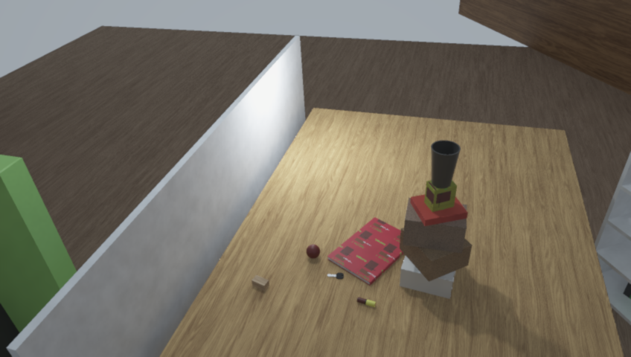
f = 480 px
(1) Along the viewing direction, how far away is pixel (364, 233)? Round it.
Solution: 1.5 m
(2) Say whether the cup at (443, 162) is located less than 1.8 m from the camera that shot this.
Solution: yes
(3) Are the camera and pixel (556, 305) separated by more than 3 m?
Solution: no
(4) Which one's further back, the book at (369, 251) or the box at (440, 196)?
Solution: the book
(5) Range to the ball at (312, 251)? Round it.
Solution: 1.4 m
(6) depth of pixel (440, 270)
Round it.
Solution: 1.3 m
